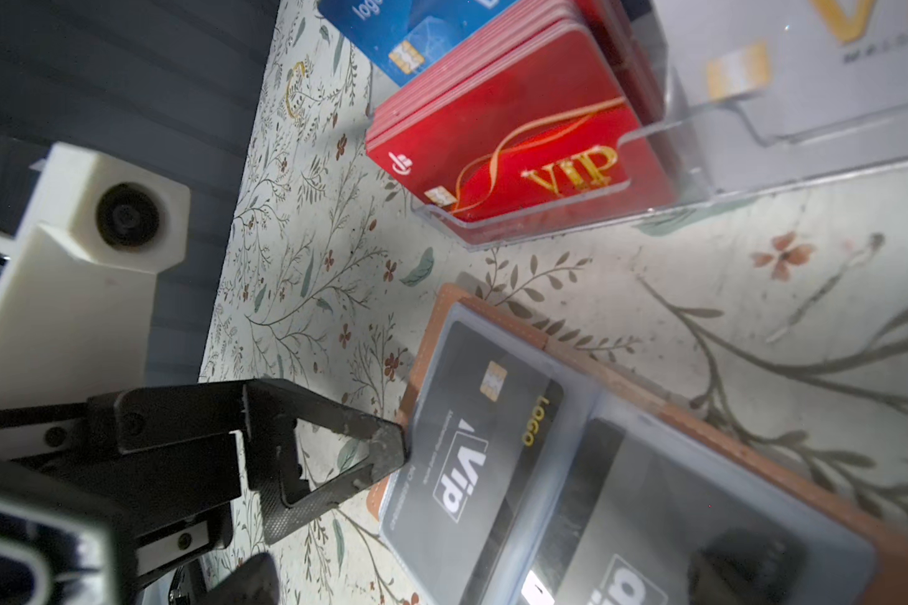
Input: Given the fingertips' 10 cm straight-line range, does the black VIP credit card at pixel (489, 408) lie in range?
Output: Yep
Input: Which side of the frame should the blue card at pixel (406, 17) be slid toward to align with the gripper?
Output: right
Input: Judging by the image, which way, down or up, should the black VIP credit card at pixel (489, 408) go to reach the blue card at pixel (406, 17)?
Output: up
